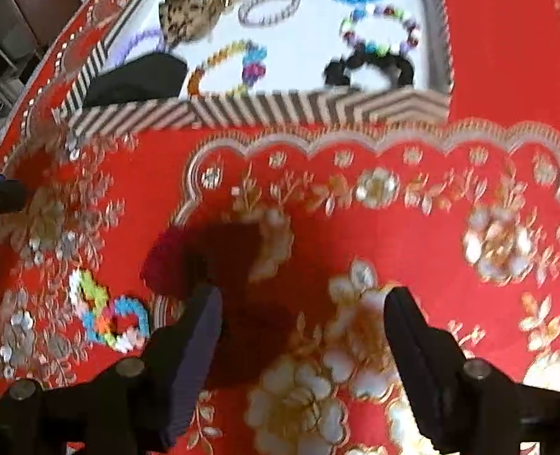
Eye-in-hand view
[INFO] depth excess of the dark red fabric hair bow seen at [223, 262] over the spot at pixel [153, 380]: 157 millimeters
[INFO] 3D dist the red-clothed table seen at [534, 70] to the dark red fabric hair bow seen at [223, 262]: 278 millimeters
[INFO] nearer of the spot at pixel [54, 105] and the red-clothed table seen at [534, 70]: the red-clothed table seen at [534, 70]
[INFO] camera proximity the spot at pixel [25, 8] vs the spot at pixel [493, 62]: the spot at pixel [493, 62]
